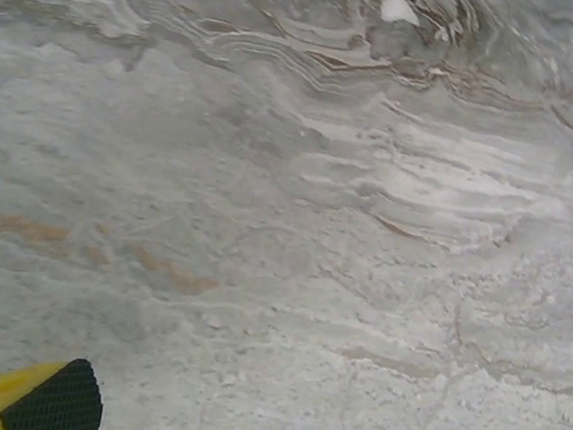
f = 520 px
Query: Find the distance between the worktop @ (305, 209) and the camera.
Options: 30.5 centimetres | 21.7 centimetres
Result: 21.7 centimetres
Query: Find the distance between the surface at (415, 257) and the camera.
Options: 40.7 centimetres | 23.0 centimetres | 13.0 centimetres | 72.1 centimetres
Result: 23.0 centimetres
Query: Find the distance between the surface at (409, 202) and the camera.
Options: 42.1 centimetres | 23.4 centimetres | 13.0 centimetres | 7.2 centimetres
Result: 23.4 centimetres
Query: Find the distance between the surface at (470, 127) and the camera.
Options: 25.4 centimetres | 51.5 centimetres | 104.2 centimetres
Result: 25.4 centimetres
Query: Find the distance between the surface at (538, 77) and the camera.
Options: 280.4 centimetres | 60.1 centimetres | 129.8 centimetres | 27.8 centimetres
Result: 27.8 centimetres
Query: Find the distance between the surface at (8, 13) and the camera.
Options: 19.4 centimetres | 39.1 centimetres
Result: 19.4 centimetres
